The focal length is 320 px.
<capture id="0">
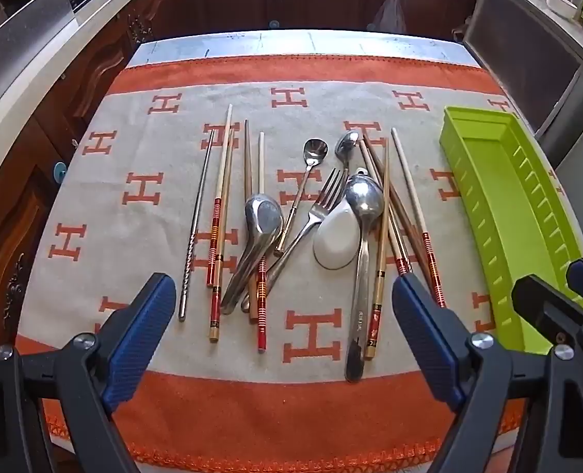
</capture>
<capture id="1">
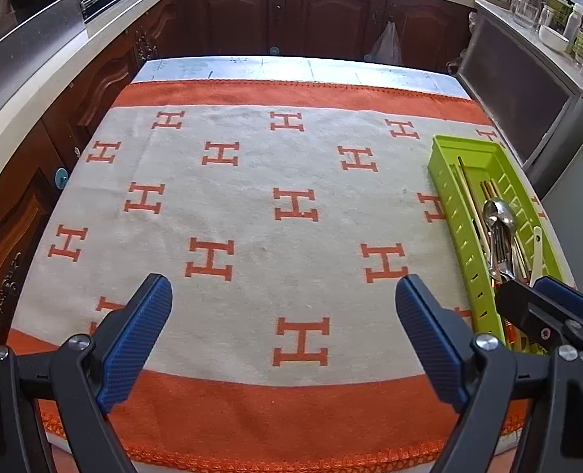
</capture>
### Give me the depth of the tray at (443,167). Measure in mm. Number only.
344

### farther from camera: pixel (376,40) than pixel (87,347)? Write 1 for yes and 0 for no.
1

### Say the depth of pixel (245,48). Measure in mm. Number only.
1020

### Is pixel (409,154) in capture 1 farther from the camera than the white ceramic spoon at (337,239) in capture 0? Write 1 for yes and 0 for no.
1

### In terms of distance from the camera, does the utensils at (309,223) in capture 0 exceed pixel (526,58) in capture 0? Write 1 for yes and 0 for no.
0

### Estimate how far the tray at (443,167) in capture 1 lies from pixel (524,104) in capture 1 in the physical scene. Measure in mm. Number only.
692

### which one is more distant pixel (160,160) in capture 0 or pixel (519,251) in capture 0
pixel (160,160) in capture 0

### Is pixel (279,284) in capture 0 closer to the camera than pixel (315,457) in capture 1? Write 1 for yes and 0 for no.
0

